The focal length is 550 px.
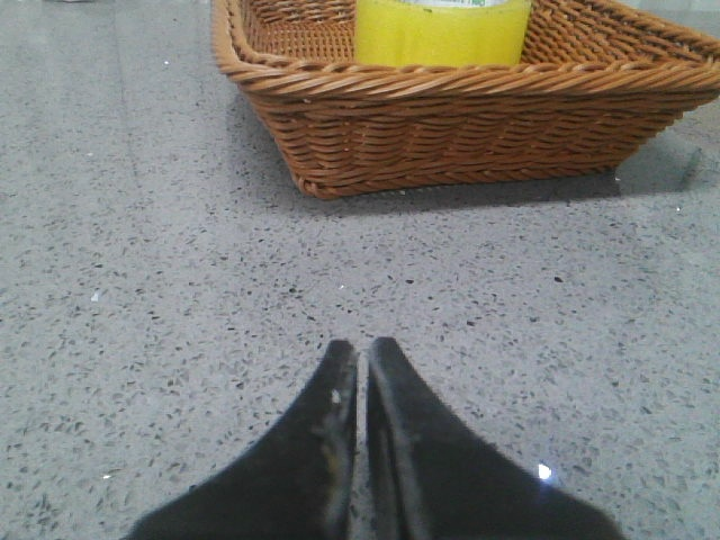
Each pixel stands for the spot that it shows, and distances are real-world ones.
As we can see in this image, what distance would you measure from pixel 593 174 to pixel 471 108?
0.372 ft

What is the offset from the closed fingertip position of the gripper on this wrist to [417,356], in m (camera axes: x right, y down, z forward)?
(0.019, 0.002, 0.065)

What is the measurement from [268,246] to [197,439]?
0.09m

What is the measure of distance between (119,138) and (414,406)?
266mm

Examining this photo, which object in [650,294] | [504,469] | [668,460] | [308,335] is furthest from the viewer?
[650,294]

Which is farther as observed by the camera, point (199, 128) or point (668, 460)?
point (199, 128)

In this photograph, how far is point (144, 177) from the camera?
26.5 centimetres

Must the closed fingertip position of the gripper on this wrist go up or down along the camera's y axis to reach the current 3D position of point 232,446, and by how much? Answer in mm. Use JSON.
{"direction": "down", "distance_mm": 21}

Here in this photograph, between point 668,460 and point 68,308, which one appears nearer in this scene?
point 668,460

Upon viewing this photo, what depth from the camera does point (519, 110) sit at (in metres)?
0.22

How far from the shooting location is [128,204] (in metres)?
0.24

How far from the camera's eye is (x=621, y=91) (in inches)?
8.52

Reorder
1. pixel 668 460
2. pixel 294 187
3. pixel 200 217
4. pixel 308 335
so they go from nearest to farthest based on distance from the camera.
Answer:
pixel 668 460
pixel 308 335
pixel 200 217
pixel 294 187

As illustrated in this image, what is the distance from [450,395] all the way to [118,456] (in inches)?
3.69

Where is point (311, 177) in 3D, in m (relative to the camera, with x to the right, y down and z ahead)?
(-0.022, -0.031, 0.244)

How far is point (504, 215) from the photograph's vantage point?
0.835 feet

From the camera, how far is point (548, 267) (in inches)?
8.83

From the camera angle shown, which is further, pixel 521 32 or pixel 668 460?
pixel 521 32

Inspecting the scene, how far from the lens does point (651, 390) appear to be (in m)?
0.17

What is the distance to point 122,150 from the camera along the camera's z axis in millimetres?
286

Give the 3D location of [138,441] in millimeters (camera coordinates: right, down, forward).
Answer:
(-60, 52, 150)

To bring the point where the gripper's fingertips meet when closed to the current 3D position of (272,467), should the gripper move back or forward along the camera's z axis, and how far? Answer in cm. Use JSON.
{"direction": "back", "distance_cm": 5.1}

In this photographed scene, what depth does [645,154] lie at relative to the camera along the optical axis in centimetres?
31.9

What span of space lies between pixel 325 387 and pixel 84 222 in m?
0.18

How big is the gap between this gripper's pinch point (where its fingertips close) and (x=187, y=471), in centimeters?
5.8

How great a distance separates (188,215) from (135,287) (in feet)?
0.16

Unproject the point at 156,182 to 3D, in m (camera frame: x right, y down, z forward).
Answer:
(-0.095, -0.030, 0.261)
